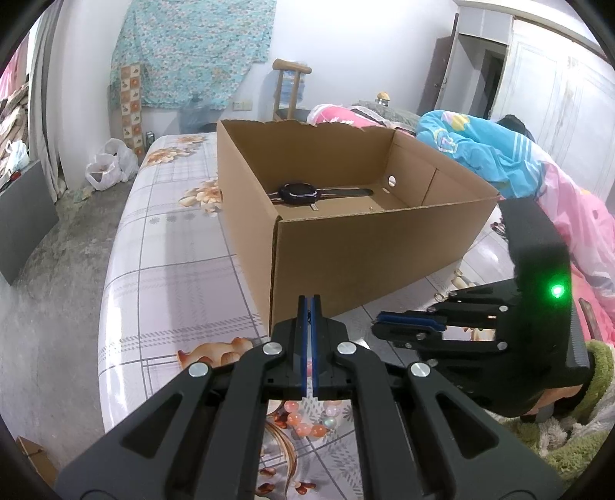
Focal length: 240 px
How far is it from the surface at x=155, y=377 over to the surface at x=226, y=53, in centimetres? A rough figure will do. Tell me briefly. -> The 3D distance between the surface at x=155, y=377 and the surface at x=226, y=53 comes to 215 cm.
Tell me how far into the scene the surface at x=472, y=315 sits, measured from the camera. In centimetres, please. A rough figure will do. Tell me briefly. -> Relative to the camera, the surface at x=472, y=315 sits at a depth of 14 cm.
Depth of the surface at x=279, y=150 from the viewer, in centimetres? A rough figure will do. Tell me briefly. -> The camera sees the surface at x=279, y=150 at a depth of 30 cm.
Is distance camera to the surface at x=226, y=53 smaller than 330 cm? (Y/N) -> Y.
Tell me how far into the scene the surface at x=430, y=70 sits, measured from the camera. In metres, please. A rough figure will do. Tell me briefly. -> Measured from the camera, the surface at x=430, y=70 is 2.01 m away.
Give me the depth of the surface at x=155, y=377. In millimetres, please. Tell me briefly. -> The range from the camera to the surface at x=155, y=377 is 124 mm.
